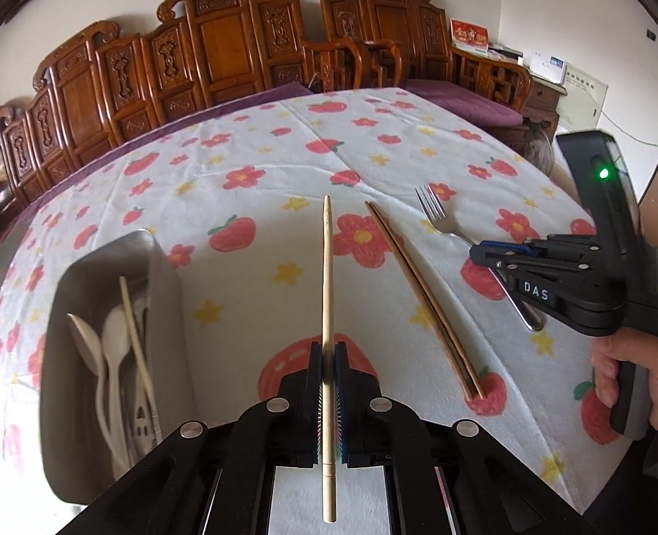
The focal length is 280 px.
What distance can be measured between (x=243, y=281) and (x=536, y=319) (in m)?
0.25

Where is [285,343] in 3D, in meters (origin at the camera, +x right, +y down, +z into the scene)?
(-0.030, 0.053, 0.186)

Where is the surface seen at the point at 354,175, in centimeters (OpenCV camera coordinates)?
(2.9, -10.9, 31.5)

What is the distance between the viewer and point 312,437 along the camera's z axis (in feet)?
0.21

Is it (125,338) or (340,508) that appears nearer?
(340,508)

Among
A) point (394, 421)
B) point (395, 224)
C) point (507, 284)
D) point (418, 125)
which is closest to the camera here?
point (394, 421)

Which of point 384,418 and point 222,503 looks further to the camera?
point 384,418

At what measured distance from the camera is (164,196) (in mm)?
321

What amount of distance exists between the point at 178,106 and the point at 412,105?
38.26 inches

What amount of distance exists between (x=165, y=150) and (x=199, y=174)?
0.584ft

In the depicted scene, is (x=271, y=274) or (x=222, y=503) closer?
(x=222, y=503)

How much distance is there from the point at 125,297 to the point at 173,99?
112.0cm

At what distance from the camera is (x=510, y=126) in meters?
0.82

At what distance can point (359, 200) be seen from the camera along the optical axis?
28.4 centimetres

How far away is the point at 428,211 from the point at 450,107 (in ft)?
2.47

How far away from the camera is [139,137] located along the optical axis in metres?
0.87

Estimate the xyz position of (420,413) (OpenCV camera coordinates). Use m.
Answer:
(0.057, 0.091, 0.150)

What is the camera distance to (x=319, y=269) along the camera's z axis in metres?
0.23

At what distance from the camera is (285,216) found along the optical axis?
0.27 metres

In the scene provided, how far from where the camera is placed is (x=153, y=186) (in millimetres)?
345

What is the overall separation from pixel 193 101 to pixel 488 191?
3.825 feet

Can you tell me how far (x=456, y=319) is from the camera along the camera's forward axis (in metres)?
0.19

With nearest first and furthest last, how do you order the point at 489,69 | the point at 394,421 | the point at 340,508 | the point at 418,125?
the point at 394,421 → the point at 340,508 → the point at 418,125 → the point at 489,69
